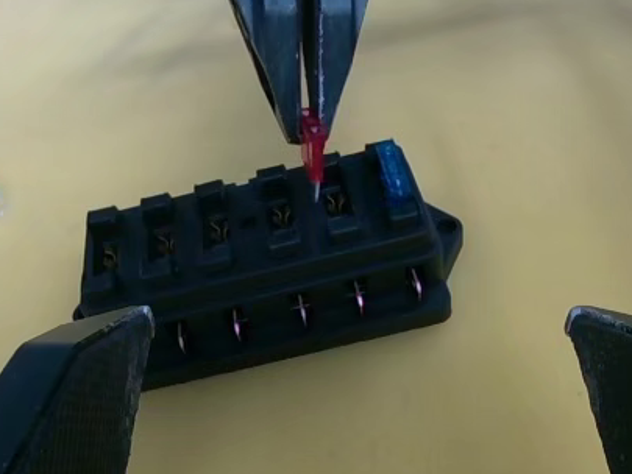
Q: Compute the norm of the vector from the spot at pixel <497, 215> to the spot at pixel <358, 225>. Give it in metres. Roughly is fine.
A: 0.06 m.
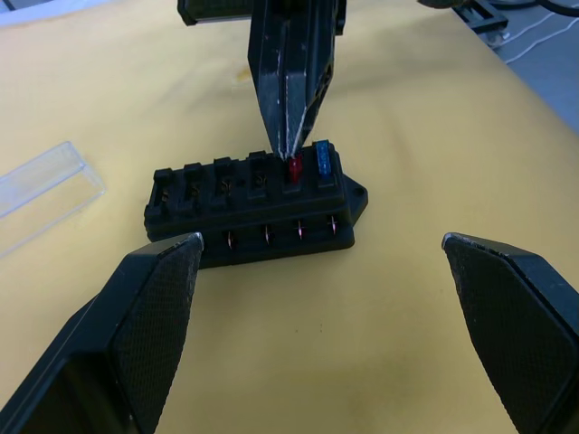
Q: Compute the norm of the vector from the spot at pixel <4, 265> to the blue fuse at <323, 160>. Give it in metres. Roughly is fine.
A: 0.18 m.
